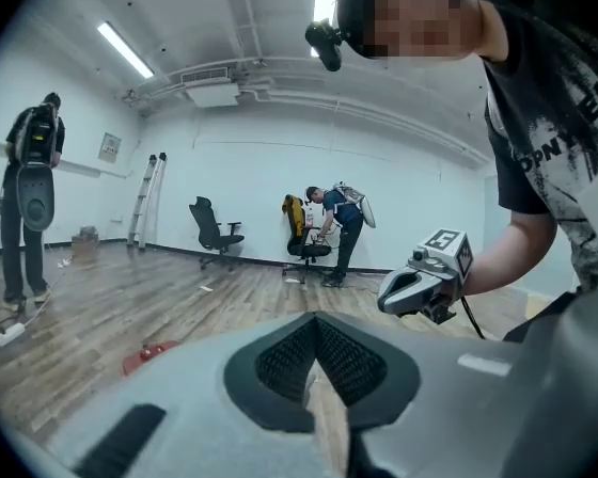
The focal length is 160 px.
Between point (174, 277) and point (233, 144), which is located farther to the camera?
point (233, 144)

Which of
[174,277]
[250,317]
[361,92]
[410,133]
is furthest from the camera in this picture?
[410,133]

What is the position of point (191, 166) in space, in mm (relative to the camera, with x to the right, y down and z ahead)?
(-2440, -1610, 3119)

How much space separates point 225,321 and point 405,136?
4.53 m

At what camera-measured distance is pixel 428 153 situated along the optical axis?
2.78 metres

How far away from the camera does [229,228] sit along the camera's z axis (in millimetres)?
3152

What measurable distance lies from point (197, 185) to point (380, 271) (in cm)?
436.3

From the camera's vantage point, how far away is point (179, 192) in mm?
3168

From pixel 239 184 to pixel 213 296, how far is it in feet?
7.48

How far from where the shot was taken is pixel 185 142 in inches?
121.50

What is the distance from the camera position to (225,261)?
2.99m

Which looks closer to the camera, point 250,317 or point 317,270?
point 250,317

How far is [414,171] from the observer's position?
284.2 cm

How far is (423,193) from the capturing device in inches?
112.46

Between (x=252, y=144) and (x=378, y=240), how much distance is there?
325.7 centimetres

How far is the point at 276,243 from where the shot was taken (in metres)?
3.12

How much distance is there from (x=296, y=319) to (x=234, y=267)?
3.13 metres

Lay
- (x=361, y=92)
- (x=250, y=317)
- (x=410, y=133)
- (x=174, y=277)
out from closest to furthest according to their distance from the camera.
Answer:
(x=250, y=317)
(x=174, y=277)
(x=361, y=92)
(x=410, y=133)

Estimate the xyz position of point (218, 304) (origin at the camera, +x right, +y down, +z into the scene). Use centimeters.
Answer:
(-82.0, 66.4, 149.2)

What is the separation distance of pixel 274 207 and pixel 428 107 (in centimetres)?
386.8

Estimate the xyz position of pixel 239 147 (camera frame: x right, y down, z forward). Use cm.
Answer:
(-126.9, -191.7, 304.5)

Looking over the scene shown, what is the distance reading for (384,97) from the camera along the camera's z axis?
7.520ft
